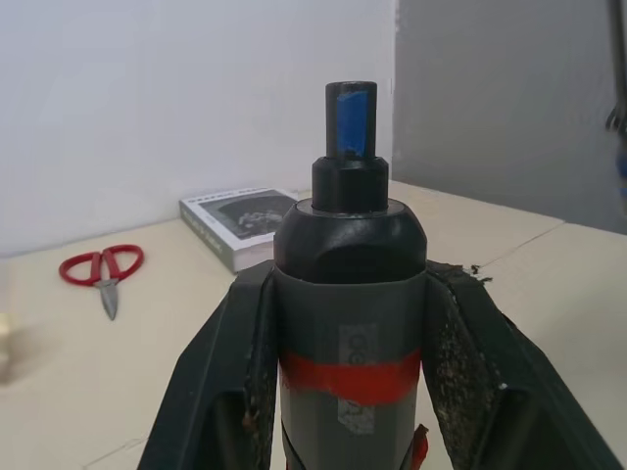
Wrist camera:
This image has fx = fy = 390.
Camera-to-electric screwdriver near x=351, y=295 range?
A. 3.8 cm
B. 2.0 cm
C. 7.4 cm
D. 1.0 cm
C
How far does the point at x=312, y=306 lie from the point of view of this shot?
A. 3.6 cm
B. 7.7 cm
B
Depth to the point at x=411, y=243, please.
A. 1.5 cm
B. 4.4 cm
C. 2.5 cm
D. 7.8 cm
D
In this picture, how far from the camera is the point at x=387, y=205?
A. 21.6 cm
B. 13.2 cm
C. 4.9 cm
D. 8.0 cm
D
